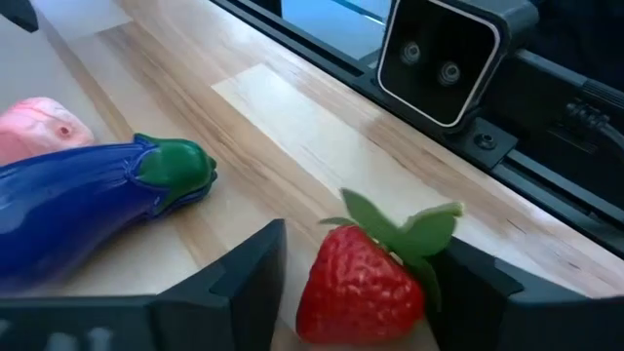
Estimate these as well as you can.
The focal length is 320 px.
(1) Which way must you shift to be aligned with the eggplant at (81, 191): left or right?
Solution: Left.
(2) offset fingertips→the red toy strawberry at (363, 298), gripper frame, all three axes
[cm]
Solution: Right 0.2 cm, down 0.2 cm and back 3.0 cm.
